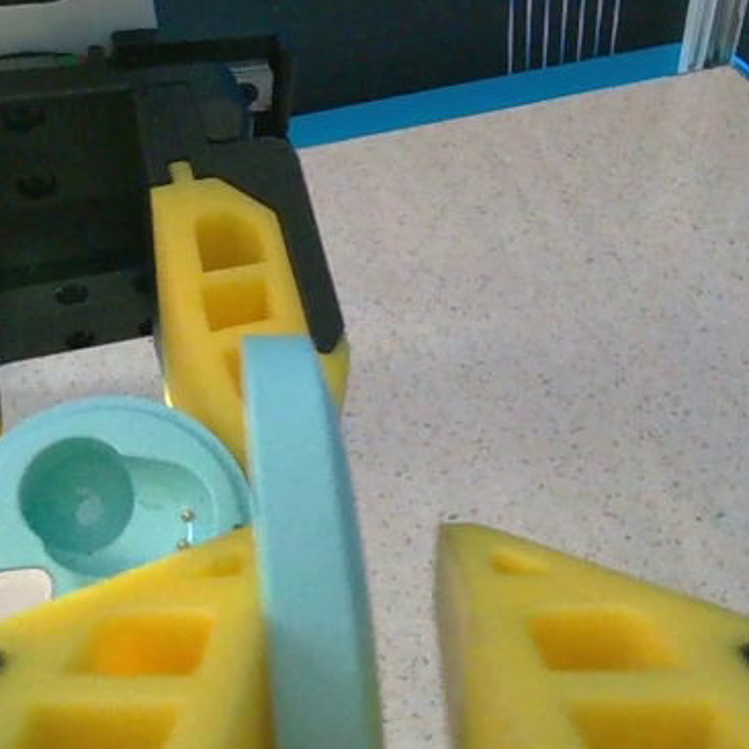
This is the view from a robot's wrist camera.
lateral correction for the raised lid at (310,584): left: 0.5 cm
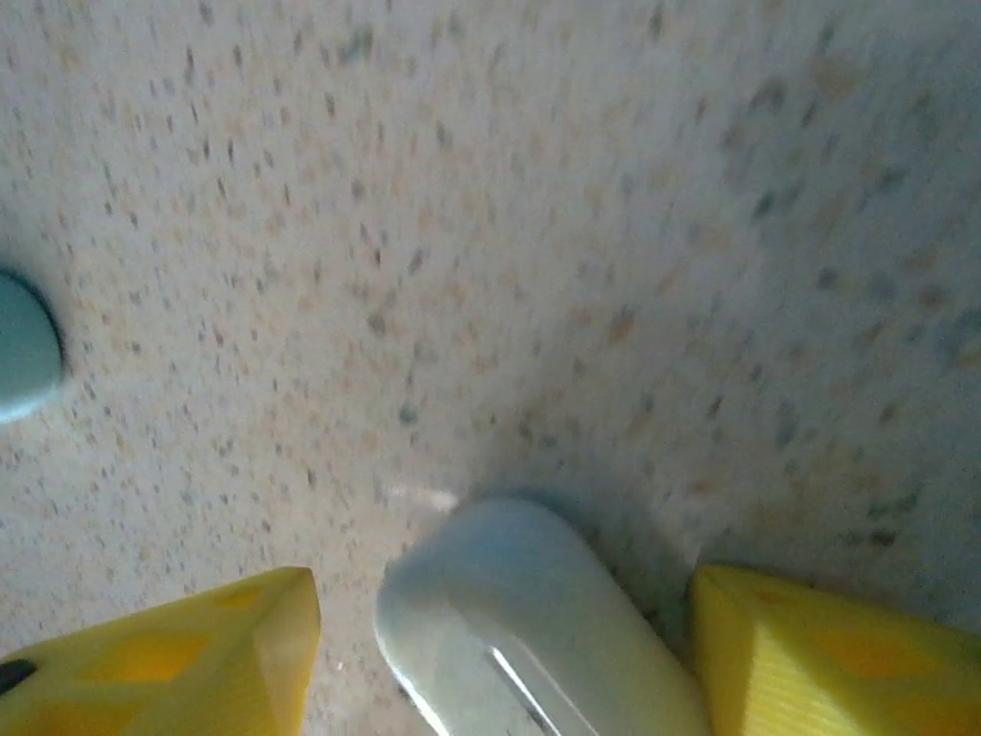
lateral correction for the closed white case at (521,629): right: 0.3 cm
